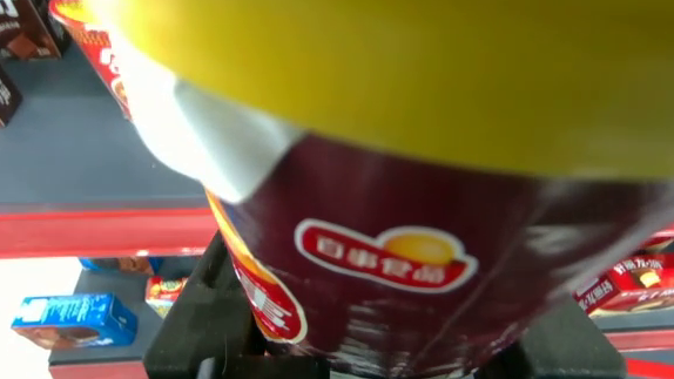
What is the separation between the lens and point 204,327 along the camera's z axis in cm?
7.4

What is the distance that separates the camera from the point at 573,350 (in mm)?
71

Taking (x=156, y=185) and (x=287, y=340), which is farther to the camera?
(x=156, y=185)

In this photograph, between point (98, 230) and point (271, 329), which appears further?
point (98, 230)

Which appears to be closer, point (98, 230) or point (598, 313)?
point (98, 230)

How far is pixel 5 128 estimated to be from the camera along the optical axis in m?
0.32

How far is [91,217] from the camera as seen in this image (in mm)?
276

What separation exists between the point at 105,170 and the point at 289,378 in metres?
0.30

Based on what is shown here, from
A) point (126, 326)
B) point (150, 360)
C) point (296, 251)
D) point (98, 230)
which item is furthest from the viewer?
point (126, 326)

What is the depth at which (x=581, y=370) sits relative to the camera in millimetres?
68

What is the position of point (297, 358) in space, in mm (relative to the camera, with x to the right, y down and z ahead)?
(-7, 31, 69)

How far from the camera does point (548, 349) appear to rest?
0.233 ft

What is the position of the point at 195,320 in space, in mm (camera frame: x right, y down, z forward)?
(-28, 26, 75)

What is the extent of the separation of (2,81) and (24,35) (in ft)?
0.24

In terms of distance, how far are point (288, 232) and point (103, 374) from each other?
0.71 m

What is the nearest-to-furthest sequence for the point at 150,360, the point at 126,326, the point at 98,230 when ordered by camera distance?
1. the point at 150,360
2. the point at 98,230
3. the point at 126,326

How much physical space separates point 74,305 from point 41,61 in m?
0.36

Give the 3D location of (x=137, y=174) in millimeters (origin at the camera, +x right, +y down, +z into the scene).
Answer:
(-159, -12, 303)

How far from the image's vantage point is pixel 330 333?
6.2cm

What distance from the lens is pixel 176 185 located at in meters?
0.30

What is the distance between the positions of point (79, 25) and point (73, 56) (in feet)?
0.59

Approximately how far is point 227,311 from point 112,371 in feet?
2.15

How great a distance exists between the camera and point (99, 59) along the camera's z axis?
266mm
